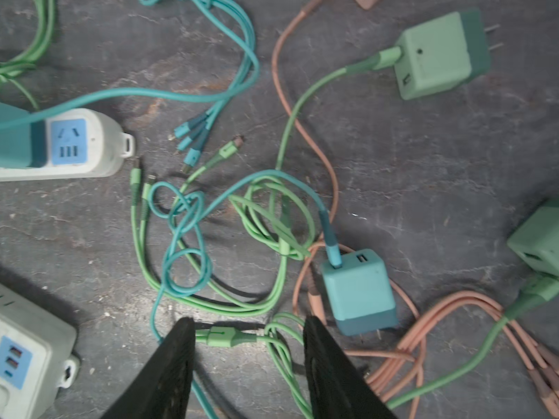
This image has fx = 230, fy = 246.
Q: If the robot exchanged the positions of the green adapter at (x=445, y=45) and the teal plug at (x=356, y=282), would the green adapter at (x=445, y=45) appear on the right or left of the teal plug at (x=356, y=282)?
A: Left
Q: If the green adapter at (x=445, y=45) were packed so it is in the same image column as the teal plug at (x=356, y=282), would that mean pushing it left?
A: Yes
